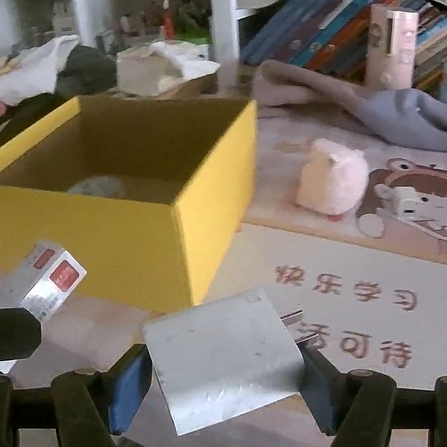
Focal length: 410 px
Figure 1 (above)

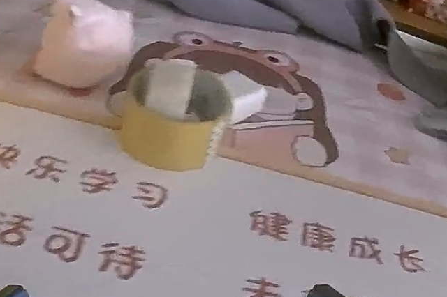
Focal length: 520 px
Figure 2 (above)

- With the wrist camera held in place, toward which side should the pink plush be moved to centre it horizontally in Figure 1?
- left
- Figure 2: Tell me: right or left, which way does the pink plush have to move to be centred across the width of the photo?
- right
